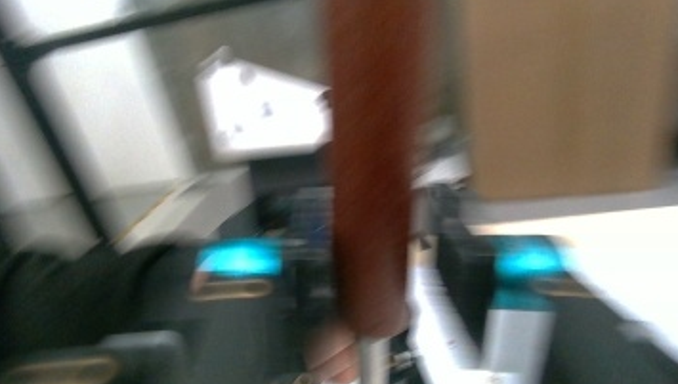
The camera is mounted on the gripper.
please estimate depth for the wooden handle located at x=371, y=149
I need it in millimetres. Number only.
78

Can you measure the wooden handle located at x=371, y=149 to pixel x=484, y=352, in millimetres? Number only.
41

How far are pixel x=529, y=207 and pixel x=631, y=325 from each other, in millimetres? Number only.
1933

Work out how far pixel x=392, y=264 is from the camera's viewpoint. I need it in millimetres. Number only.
90

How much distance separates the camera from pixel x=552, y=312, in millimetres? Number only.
62

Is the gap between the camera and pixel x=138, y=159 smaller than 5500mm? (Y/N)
Y.

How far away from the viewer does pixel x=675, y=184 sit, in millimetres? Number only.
1756

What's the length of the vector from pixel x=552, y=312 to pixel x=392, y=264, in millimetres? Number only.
35

